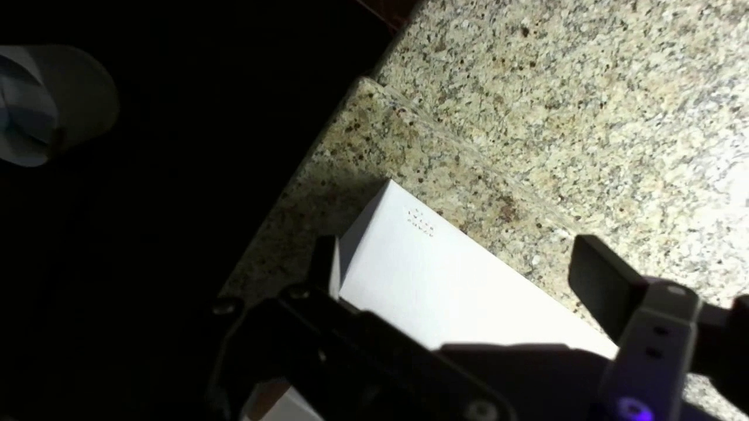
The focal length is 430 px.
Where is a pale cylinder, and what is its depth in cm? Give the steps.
Pixel: (85, 102)
Opposite edges: (59, 45), (59, 154)
Size in the image = 154 - 45 = 109 px
Actual size: about 38.1 cm
Distance = focal length * actual size / size in the image = 430 * 38.1 / 109 = 150.3 cm
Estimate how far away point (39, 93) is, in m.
1.392
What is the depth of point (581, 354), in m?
0.094
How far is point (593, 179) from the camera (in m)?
0.606
